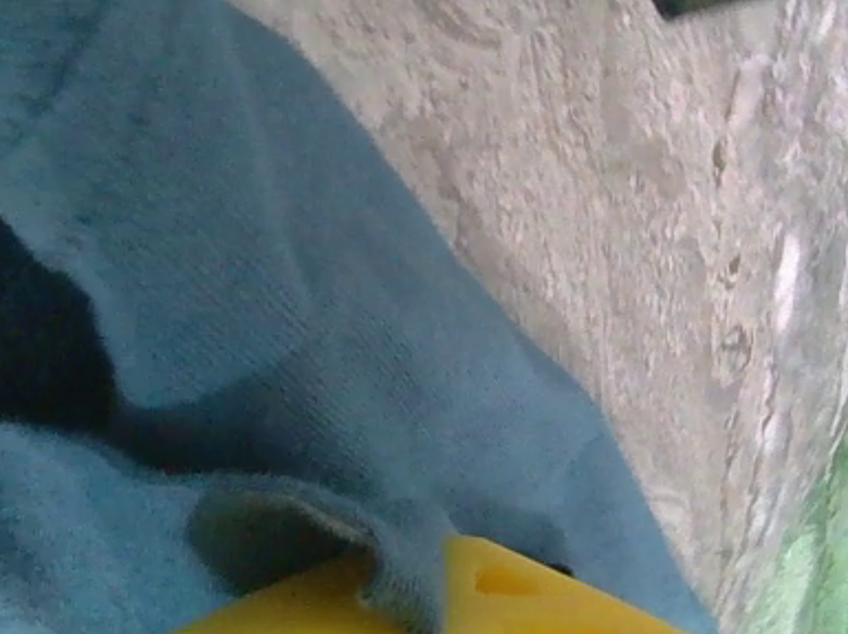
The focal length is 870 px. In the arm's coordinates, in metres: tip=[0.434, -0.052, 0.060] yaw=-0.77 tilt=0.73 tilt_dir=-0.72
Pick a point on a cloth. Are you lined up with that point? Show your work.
Cloth: at (14, 353)
Spot straight below the gripper: (221, 421)
Error right in the picture ≈ -0.026 m
Error up in the picture ≈ 0.022 m
Picture right, in the arm's axes = (cos(yaw), sin(yaw)) = (cos(-0.77), sin(-0.77)) = (0.718, -0.696)
Picture up, in the arm's axes = (-sin(yaw), cos(yaw)) = (0.696, 0.718)
Move = error right × picture right + error up × picture up = -0.026 × (0.718, -0.696) + 0.022 × (0.696, 0.718) = (-0.003, 0.034) m
Goal = tip + move = (0.434, -0.052) + (-0.003, 0.034) = (0.431, -0.018) m
Length of the move = √((-0.003)² + 0.034²) = 0.034 m
Lined up (within 0.02 m)? 0.034 ≥ 0.02, so no
